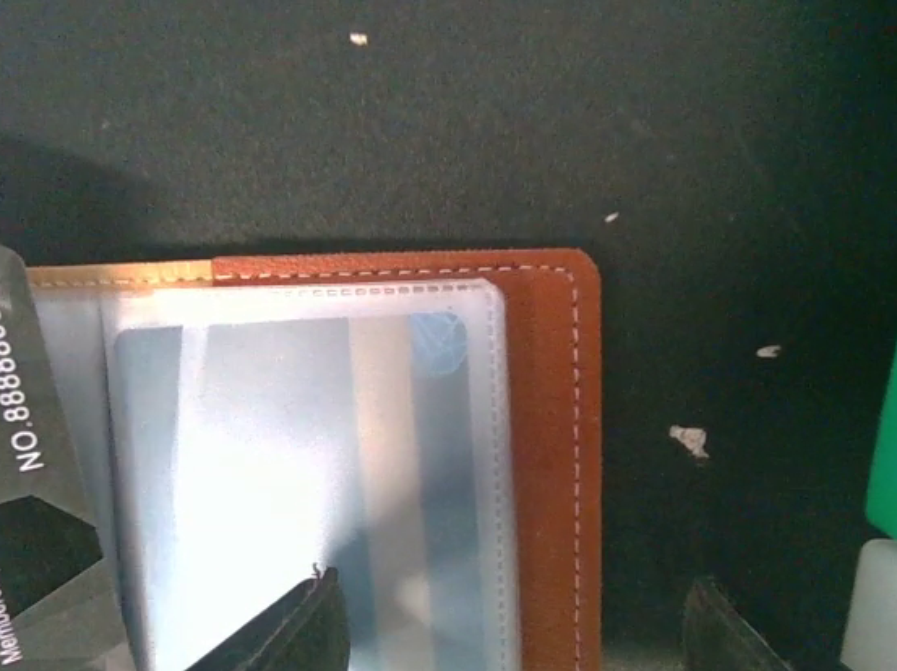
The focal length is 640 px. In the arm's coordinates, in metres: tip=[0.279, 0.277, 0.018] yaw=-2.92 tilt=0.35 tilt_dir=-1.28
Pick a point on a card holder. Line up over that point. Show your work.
Card holder: pixel (549, 287)
Going straight down, the gripper lands at: (516, 601)
Error right in the image ≈ 0.006 m
Error up in the image ≈ 0.048 m
Image right, in the arm's axes = (cos(yaw), sin(yaw)) = (cos(-2.92), sin(-2.92)) = (-0.976, -0.220)
Image up, in the arm's axes = (-sin(yaw), cos(yaw)) = (0.220, -0.976)
Move = error right × image right + error up × image up = 0.006 × (-0.976, -0.220) + 0.048 × (0.220, -0.976) = (0.005, -0.048) m
Target = tip + move = (0.279, 0.277) + (0.005, -0.048) = (0.284, 0.229) m
Length of the move = √(0.005² + (-0.048)²) = 0.048 m
Lined up before moving (within 0.02 m)? 0.048 ≥ 0.02, so no
